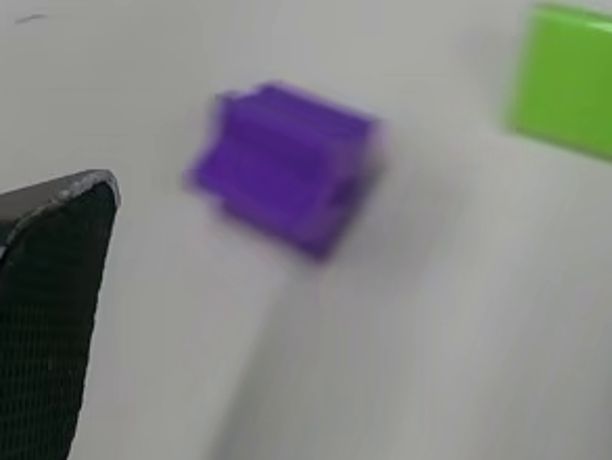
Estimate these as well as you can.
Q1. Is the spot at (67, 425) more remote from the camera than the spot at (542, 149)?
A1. No.

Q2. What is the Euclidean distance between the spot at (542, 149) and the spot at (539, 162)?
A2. 0.4 centimeters.

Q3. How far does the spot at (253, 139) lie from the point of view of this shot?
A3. 17.1 centimeters.

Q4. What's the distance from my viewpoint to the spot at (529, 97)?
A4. 18.7 centimeters.

